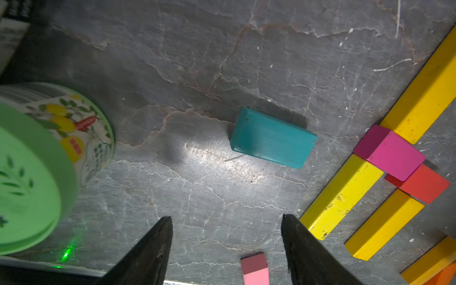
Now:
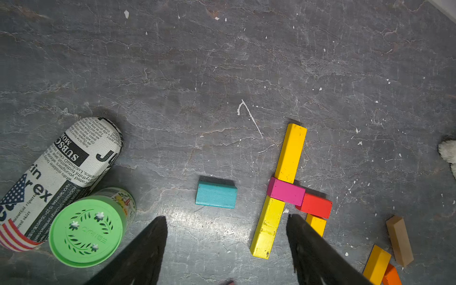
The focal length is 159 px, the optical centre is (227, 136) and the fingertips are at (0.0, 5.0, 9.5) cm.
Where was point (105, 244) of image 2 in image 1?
[24, 217]
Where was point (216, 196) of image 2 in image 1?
[276, 143]
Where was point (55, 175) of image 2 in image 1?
out of view
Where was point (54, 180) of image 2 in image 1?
out of view
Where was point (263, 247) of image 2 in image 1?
[322, 227]
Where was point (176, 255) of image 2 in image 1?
[188, 217]
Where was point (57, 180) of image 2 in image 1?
out of view
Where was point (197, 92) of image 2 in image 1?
out of view
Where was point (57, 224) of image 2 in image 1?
out of view
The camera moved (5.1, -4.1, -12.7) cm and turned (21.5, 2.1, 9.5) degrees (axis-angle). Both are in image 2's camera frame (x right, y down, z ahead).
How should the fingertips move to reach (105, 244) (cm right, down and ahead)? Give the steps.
Same point in image 1: (24, 217)
Lens distortion: small
Corrected for the turn = (24, 217) rotated by (-21.5, -2.1, -9.5) degrees = (-56, 384)
Shift in x = -56 - 105 = -161 px
Pixels from centre = -56 - 227 = -283 px
Depth = (focal length × move right - pixels from centre × move ahead) / shift = (159 × 5.1 - (-283) × (-12.7)) / (-161) = (810.9 - 3594.1) / (-161) = -2783.2 / (-161) = 17.3 cm
Right of the camera ≈ -13.2 cm
Down from the camera ≈ 11.0 cm
Offset = (right, down, depth) - fingertips = (-13.2, 11.0, 17.3) - (0.0, 5.0, 9.5) = (-13.2, 6.0, 7.8) cm
Would the fingertips close on that exact spot? no
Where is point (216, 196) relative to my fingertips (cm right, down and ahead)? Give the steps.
Same point in image 1: (276, 143)
Lens distortion: small
Corrected for the turn = (276, 143) rotated by (-21.5, -2.1, -9.5) degrees = (279, 197)
Shift in x = 279 - 216 = 63 px
Pixels from centre = 279 - 227 = 52 px
Depth = (focal length × move right - pixels from centre × move ahead) / shift = (159 × 5.1 - 52 × (-12.7)) / 63 = (810.9 - (-660.4)) / 63 = 1471.3 / 63 = 23.4 cm
Right of the camera ≈ -1.6 cm
Down from the camera ≈ 8.2 cm
Offset = (right, down, depth) - fingertips = (-1.6, 8.2, 23.4) - (0.0, 5.0, 9.5) = (-1.6, 3.2, 13.9) cm
Would the fingertips close on that exact spot? no
